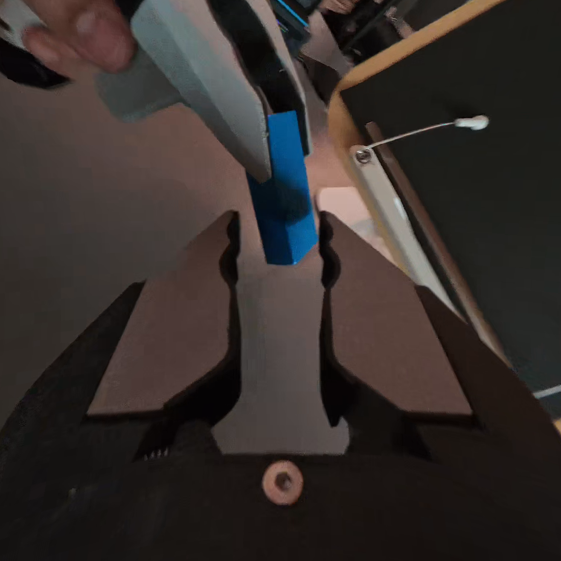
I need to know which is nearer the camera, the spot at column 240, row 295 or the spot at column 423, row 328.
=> Looks like the spot at column 423, row 328.
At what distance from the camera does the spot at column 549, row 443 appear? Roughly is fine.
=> Somewhere near 6 centimeters.
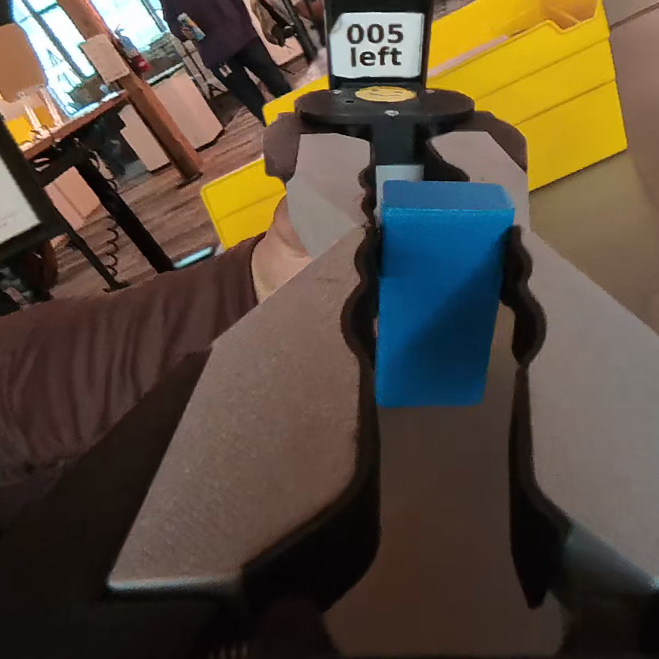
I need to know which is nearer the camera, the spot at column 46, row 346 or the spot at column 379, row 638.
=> Looks like the spot at column 379, row 638.
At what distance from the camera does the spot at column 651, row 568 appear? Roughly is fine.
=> Somewhere near 6 centimeters.
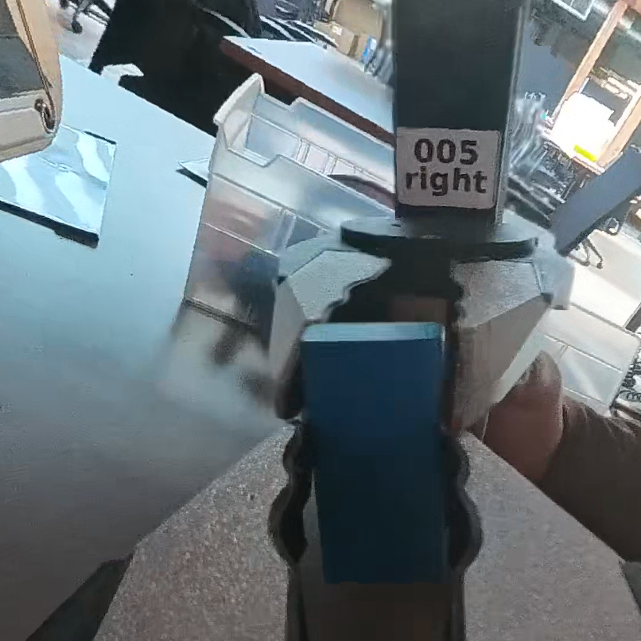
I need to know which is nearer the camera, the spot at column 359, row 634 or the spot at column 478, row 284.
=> Looks like the spot at column 478, row 284.
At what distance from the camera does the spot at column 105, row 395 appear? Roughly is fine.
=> Somewhere near 30 centimeters.
